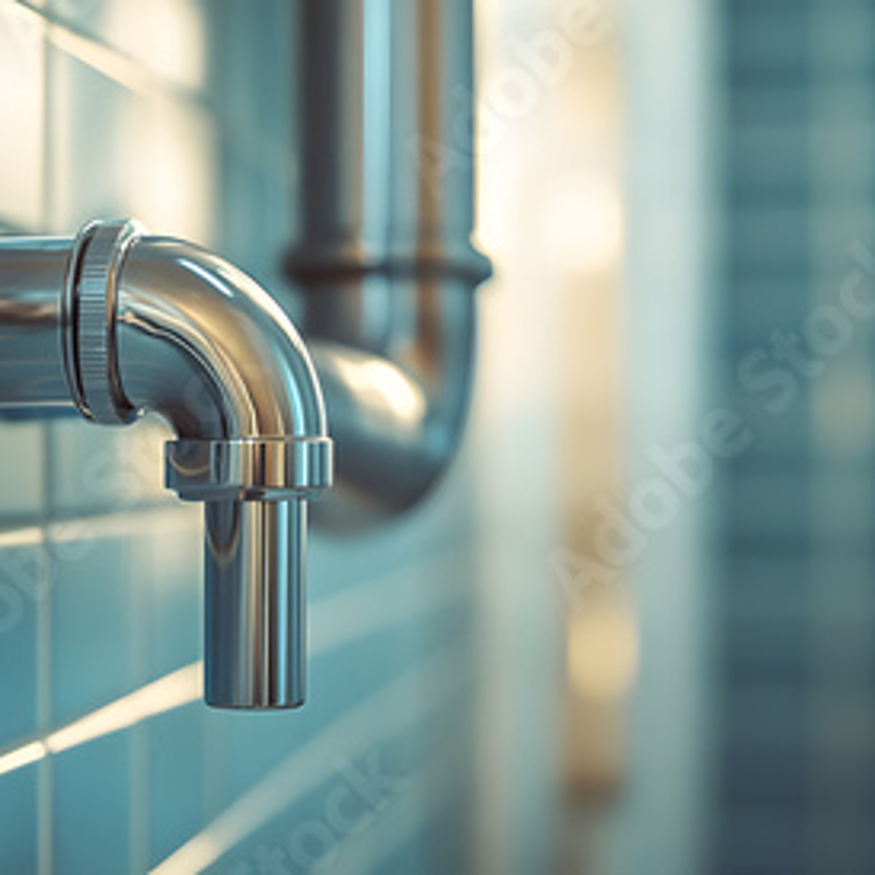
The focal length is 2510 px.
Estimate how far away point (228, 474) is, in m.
0.490
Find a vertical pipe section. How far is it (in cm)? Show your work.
Location: (253, 605)
Endpoints: (253, 502), (253, 707)
Apparent size = 707 - 502 = 205 px
Real size ≈ 4.0 cm
Distance = focal length × real size / apparent size = 2510 × 4.0 / 205 = 49.0 cm
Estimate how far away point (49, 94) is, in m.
0.652
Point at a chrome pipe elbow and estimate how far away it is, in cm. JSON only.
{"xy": [122, 372], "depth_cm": 50.4}
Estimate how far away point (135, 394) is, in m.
0.506
